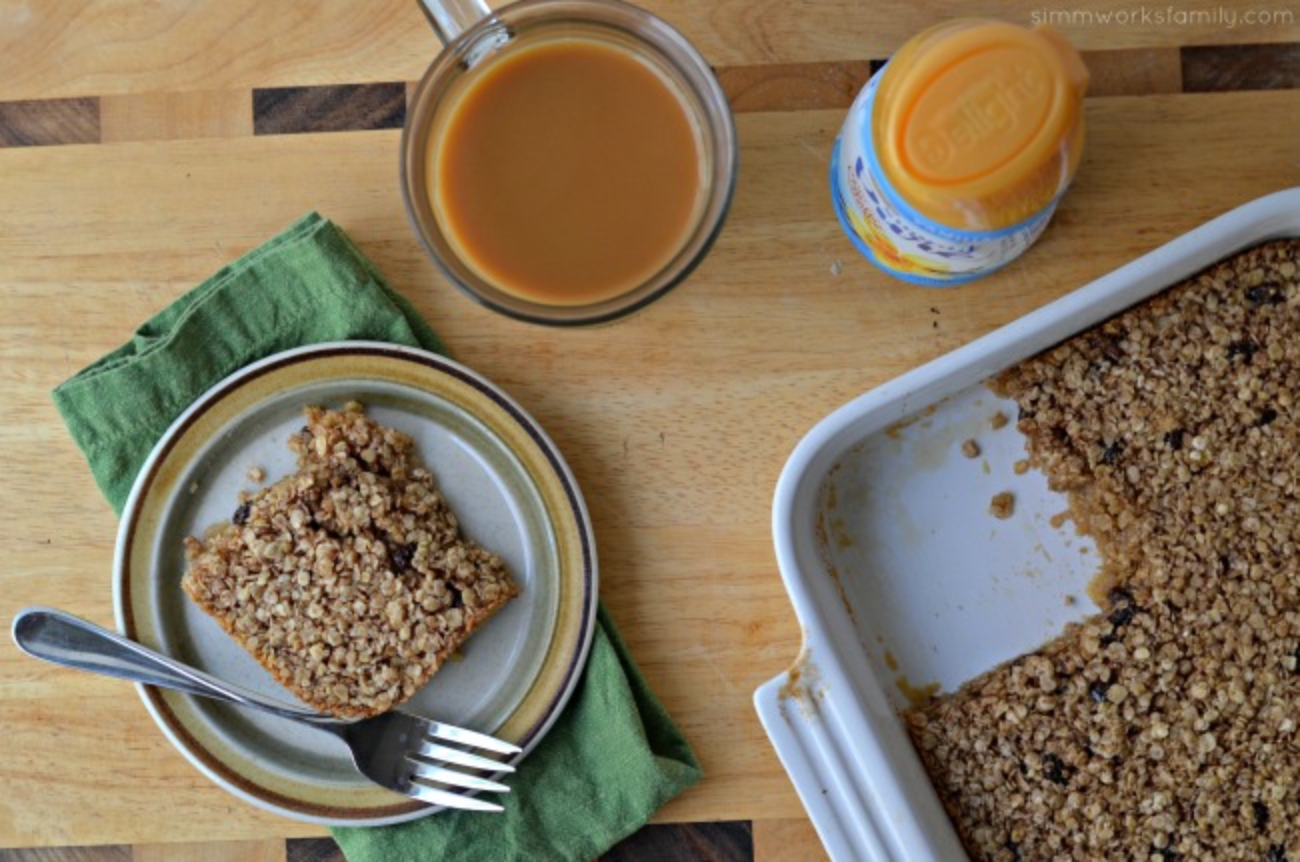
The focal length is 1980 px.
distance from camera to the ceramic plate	720 mm.
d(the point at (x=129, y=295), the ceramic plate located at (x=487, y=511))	155 mm.
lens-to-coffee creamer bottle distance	625 mm.
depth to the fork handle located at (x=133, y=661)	703 mm.
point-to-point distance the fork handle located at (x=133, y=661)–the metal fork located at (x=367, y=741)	87 mm.
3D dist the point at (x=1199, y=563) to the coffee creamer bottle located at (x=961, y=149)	185 mm.
